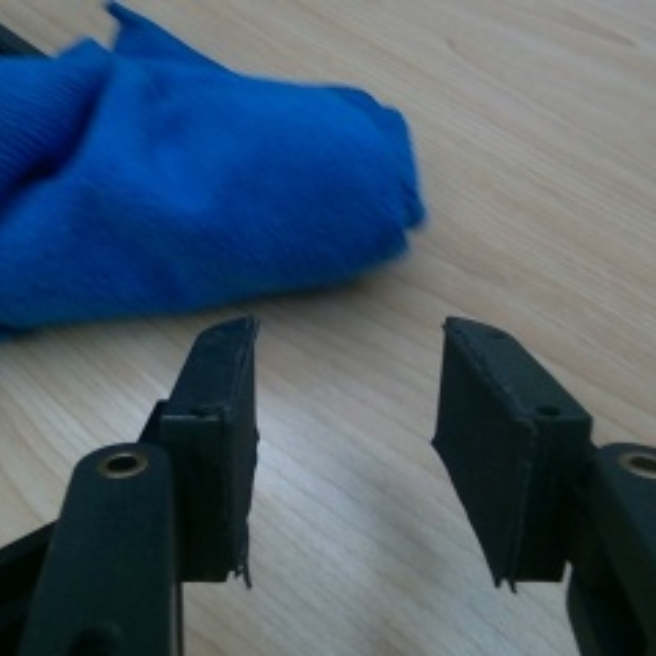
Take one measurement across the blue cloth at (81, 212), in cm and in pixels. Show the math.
Physical size ≈ 6.7 cm
Edge pixels: (54, 58), (101, 319)
Size in pixels = √((101 − 54)² + (319 − 58)²) = 265 px
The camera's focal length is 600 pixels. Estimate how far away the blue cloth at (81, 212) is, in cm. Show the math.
Depth = focal length × physical size ÷ size in pixels = 600 × 6.7 ÷ 265 = 15.2 cm
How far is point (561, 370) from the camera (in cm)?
15.3
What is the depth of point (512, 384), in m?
0.080
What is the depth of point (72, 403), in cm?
14.7
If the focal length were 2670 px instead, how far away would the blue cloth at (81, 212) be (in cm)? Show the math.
Depth = focal length × physical size ÷ size in pixels = 2670 × 6.7 ÷ 265 = 67.5 cm
